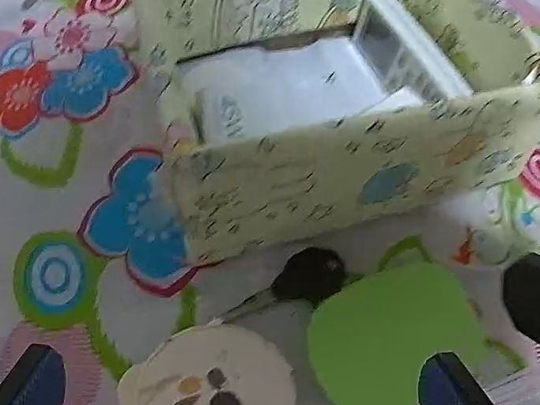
**Question:** The black key — how wide is it in reality? A rough figure will do.
**Answer:** About 3 centimeters

**Question:** Work out whether the black key or the pale green fabric storage box is the more distant one.
**Answer:** The black key

**Question:** What size is the black key along its longest edge? A rough figure will do.
**Answer:** About 4 centimeters

**Question:** What distance is the green rounded case from the camera at? A rough figure will do.
**Answer:** About 23 centimeters

